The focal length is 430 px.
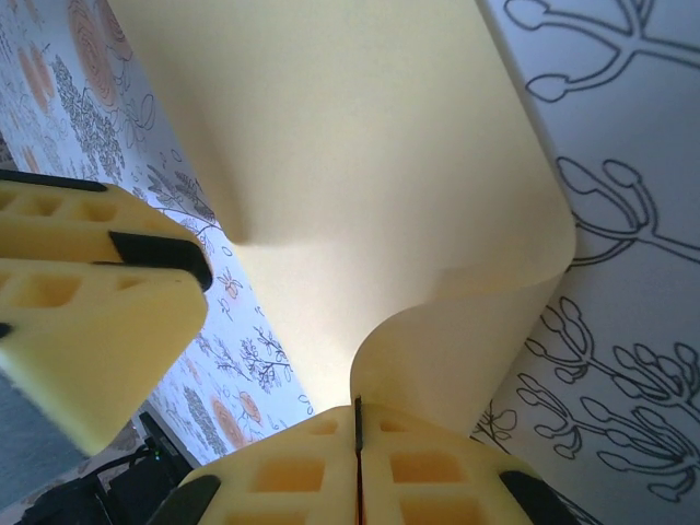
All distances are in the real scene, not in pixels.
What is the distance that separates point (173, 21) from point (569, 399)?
12.5cm

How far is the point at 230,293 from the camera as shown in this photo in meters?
0.158

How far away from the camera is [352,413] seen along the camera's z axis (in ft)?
0.273

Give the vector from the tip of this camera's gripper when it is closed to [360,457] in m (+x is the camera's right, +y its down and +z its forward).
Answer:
(0.000, -0.004, -0.025)

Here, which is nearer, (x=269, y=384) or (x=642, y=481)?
(x=642, y=481)

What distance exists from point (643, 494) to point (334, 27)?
0.291 feet

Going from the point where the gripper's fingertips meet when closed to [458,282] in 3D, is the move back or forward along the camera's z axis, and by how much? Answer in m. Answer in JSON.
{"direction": "back", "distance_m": 0.020}

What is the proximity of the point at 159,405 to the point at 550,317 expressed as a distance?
17.60 inches

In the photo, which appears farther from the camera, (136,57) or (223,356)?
(223,356)

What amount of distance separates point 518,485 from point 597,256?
0.033 metres

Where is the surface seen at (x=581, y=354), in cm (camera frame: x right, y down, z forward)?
(3.4, 1.4, 6.2)

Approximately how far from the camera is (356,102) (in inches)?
2.93

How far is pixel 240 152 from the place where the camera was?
4.31 inches

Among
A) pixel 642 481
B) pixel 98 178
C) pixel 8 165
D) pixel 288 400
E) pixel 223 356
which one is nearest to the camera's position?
pixel 642 481

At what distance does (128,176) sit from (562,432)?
20.0 centimetres

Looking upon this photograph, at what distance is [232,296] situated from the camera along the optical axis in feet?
0.517

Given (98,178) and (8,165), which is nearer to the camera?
(98,178)

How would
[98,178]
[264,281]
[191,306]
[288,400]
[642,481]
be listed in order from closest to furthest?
[642,481], [191,306], [264,281], [288,400], [98,178]

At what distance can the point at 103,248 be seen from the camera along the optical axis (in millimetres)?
105

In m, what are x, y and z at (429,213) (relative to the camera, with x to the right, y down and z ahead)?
(0.013, -0.008, 0.072)

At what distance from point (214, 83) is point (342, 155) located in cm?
4.8

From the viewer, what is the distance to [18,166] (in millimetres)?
545

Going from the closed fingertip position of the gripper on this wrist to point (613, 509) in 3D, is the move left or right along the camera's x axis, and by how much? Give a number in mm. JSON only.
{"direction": "right", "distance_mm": 41}

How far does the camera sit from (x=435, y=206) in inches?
2.77

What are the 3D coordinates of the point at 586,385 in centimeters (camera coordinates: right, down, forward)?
(3.5, 1.9, 6.4)

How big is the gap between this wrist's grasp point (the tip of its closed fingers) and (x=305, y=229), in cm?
4.6

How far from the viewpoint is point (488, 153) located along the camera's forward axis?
0.060 meters
